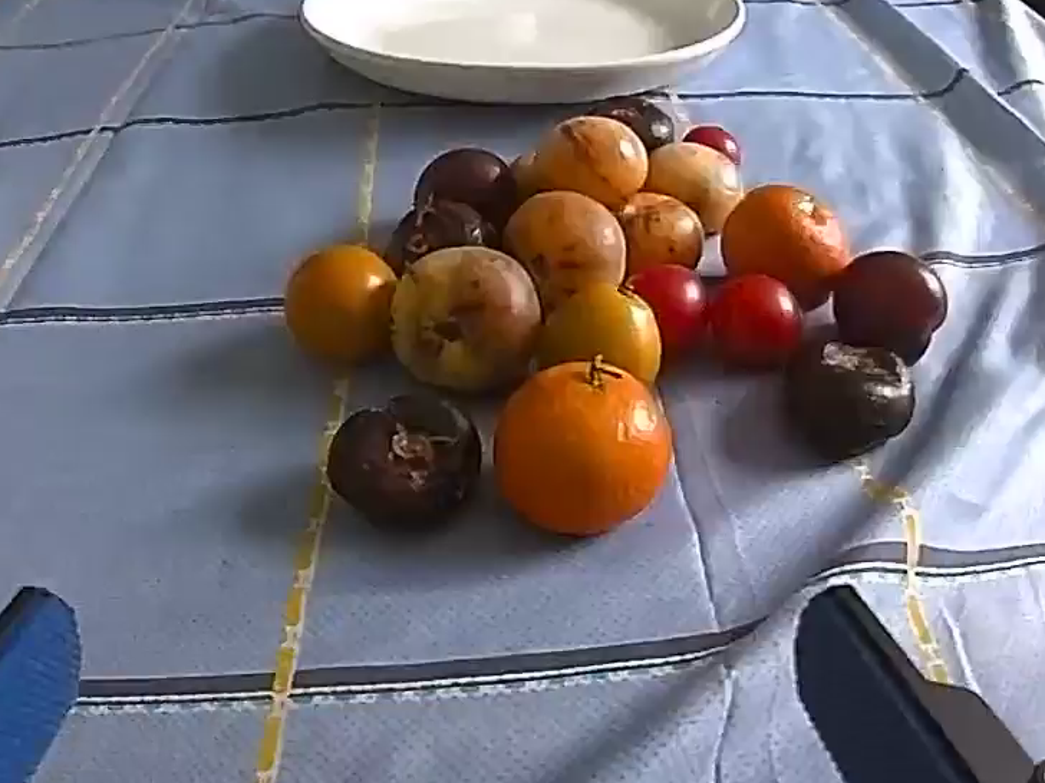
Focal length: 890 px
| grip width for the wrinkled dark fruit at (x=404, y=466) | 4.0 centimeters |
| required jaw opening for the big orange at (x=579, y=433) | 4.4 centimeters |
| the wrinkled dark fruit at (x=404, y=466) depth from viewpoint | 22.7 centimeters |
